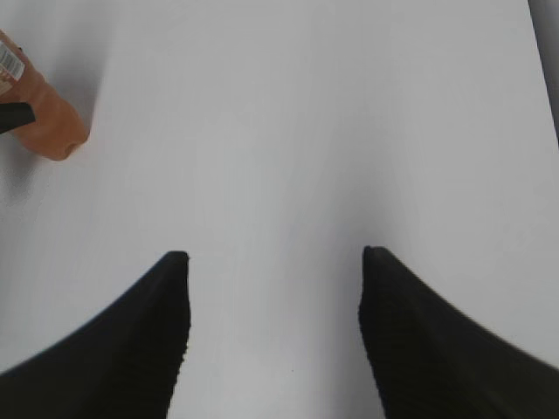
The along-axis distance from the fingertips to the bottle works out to 0.309m.
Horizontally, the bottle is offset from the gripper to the left.
